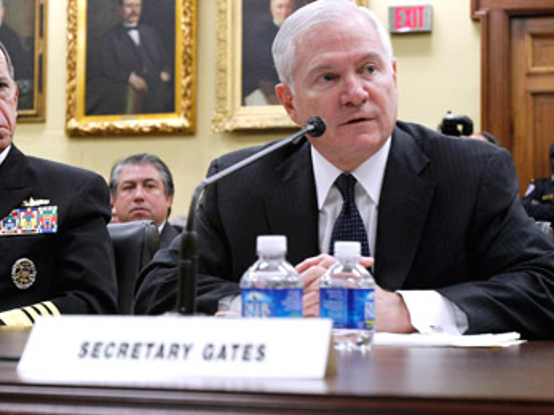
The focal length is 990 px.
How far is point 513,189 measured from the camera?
7.17 feet

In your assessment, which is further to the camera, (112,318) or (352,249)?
(352,249)

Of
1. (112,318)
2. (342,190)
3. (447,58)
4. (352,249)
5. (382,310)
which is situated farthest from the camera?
(447,58)

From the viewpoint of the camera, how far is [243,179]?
2309 mm

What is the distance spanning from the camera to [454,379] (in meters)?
1.08

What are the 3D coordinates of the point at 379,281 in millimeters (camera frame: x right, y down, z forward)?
(212, 155, 2087)

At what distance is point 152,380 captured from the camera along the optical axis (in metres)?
1.02

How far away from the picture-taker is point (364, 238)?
6.98 ft

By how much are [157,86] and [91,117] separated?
1.86ft

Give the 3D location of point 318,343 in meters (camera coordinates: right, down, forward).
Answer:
(0.05, 0.15, 1.09)

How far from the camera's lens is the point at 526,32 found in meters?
7.21

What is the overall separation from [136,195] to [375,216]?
9.23 feet

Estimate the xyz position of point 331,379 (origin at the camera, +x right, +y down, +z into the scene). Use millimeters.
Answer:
(58, 184, 1072)

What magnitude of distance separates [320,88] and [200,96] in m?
5.34

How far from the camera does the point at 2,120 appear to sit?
2.68 m

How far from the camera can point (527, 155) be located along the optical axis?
23.7 ft

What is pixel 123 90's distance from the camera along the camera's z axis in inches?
295

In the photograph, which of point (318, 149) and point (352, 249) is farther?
point (318, 149)

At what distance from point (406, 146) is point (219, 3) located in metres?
5.35

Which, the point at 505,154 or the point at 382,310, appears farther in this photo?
the point at 505,154

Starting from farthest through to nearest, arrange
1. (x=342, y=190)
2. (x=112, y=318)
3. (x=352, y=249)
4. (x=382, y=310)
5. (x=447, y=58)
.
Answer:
(x=447, y=58) > (x=342, y=190) > (x=382, y=310) > (x=352, y=249) > (x=112, y=318)

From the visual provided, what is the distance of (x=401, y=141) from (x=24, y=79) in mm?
5944

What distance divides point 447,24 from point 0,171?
16.7ft
